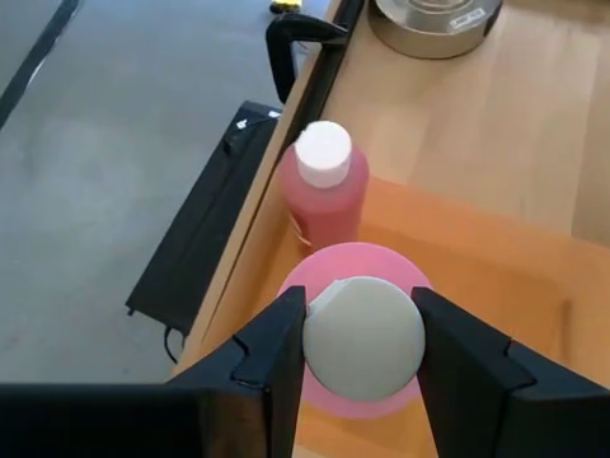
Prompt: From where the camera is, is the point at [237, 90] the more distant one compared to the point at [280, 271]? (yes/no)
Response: yes

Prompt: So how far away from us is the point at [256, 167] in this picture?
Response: 78.5 cm

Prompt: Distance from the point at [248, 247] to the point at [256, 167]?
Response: 47.7 cm

